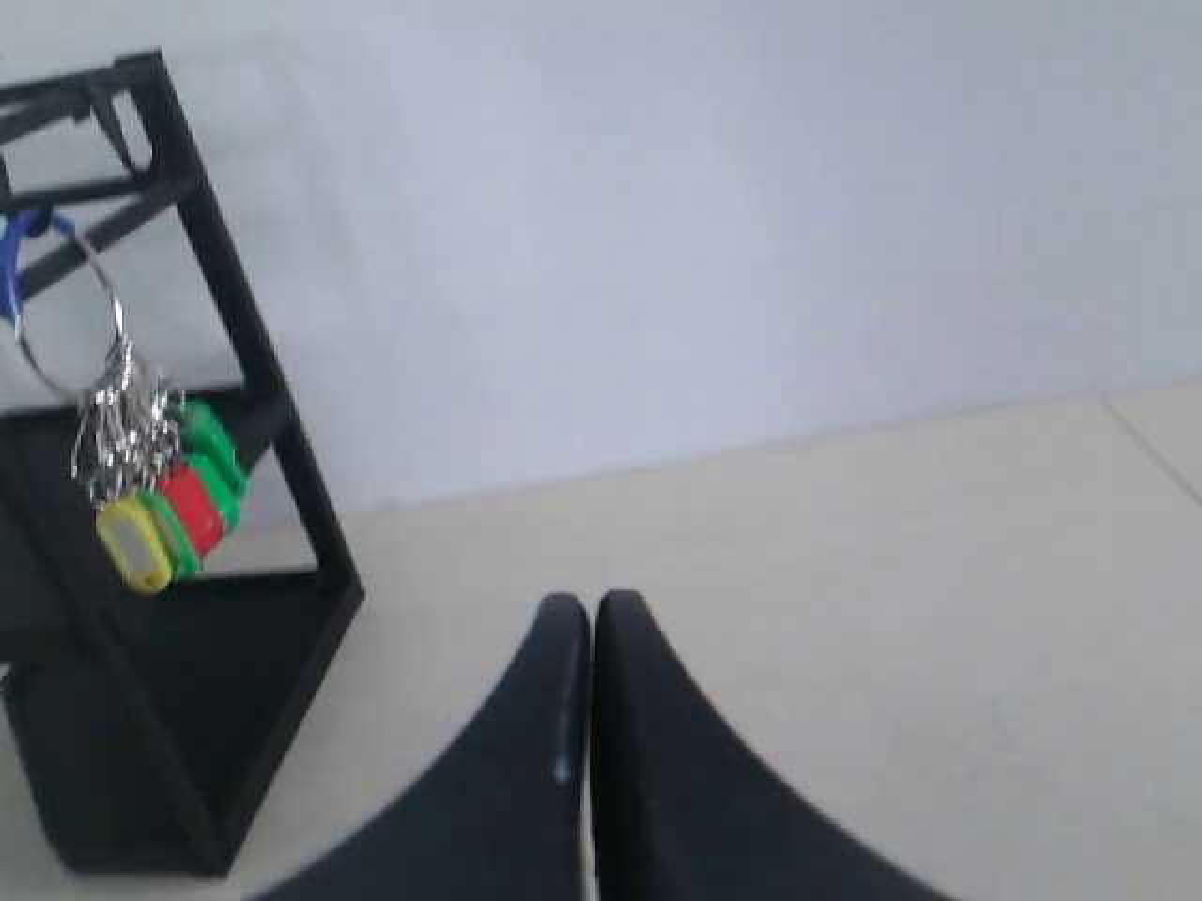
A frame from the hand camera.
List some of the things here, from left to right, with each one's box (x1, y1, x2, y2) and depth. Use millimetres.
- black rack: [0, 53, 364, 875], 472 mm
- keyring with colorful keys: [0, 210, 250, 593], 449 mm

